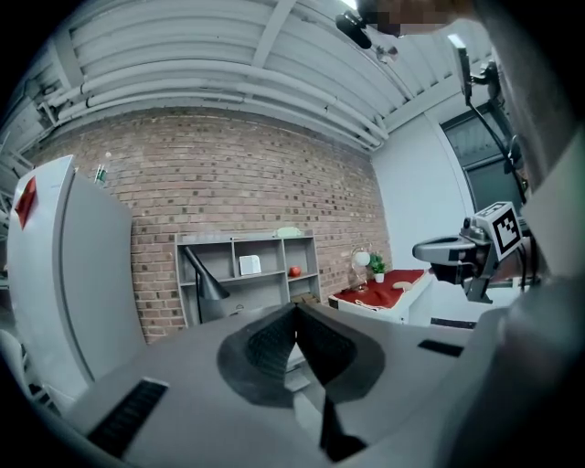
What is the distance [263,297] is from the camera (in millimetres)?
900

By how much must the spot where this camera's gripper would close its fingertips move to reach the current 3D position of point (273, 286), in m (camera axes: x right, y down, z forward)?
(-0.142, 0.317, 0.834)

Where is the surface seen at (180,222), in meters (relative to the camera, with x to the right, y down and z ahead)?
(-0.713, -0.078, 0.736)

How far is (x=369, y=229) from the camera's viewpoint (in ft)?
5.14

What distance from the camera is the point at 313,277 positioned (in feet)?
3.36

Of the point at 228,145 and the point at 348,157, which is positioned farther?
the point at 348,157

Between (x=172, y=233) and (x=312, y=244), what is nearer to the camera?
(x=172, y=233)

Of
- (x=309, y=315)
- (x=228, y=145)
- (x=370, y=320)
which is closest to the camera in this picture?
(x=370, y=320)

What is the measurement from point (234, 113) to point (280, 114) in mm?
472

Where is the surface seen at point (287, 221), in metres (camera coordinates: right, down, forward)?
(-0.040, -0.104, 1.077)

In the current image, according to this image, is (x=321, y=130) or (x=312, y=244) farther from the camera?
(x=321, y=130)

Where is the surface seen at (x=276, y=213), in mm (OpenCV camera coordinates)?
(-123, -165, 1045)

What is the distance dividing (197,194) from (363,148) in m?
2.37

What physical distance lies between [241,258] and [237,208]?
0.35 m

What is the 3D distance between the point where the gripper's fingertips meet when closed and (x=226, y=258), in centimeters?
84.5

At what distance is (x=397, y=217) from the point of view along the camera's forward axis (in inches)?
66.00

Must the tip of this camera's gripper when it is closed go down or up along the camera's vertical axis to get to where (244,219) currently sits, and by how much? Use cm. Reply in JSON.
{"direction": "up", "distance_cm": 15.8}

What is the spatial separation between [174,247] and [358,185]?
6.413ft

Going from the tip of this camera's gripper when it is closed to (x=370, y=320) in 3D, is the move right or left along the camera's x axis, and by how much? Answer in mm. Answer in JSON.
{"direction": "right", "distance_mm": 38}

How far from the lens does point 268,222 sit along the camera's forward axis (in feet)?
3.30

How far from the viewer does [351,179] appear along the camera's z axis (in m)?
1.55

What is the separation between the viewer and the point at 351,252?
1.35 m

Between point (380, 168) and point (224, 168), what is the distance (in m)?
2.18

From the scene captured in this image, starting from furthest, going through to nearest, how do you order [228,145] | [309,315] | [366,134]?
[366,134] > [228,145] > [309,315]

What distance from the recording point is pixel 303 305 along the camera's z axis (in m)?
0.10

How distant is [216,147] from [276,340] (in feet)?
4.12

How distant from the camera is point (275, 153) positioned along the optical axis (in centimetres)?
112.3
